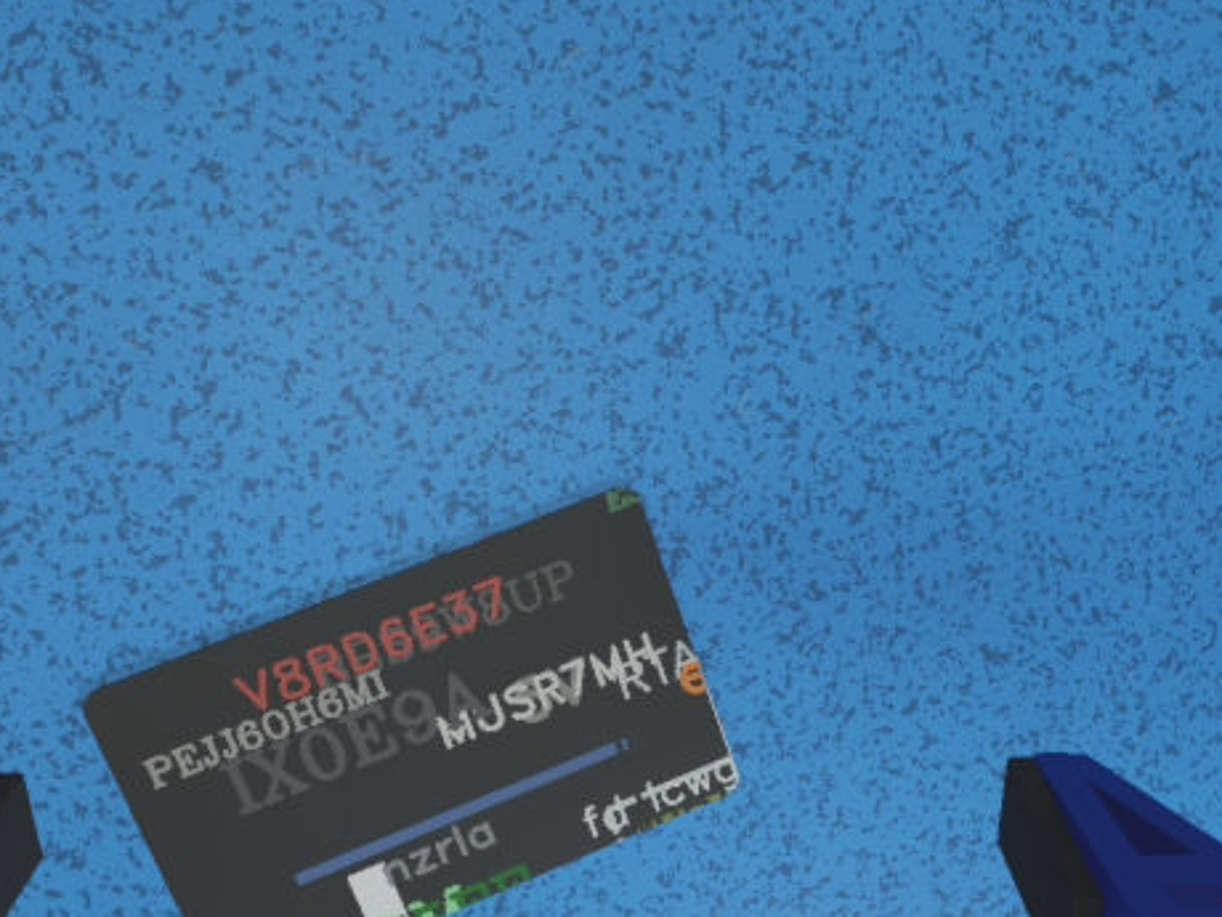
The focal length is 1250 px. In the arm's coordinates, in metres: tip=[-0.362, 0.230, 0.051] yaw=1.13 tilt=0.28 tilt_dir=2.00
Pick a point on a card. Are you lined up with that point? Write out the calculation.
Card: at (415, 742)
Where the gripper would land: (467, 581)
Offset right in the image ~ -0.009 m
Offset up in the image ~ -0.025 m
Image right, in the arm's axes = (cos(yaw), sin(yaw)) = (cos(1.13), sin(1.13)) = (0.427, 0.904)
Image up, in the arm's axes = (-sin(yaw), cos(yaw)) = (-0.904, 0.427)
Move = offset right * image right + offset up * image up = -0.009 * (0.427, 0.904) + (-0.025) * (-0.904, 0.427) = (0.019, -0.019) m
New position = tip + move = (-0.362, 0.230) + (0.019, -0.019) = (-0.343, 0.211) m
Distance to move = sqrt(0.019**2 + (-0.019)**2) = 0.027 m
Lined up (within 0.02 m)? 0.027 >= 0.02, so no
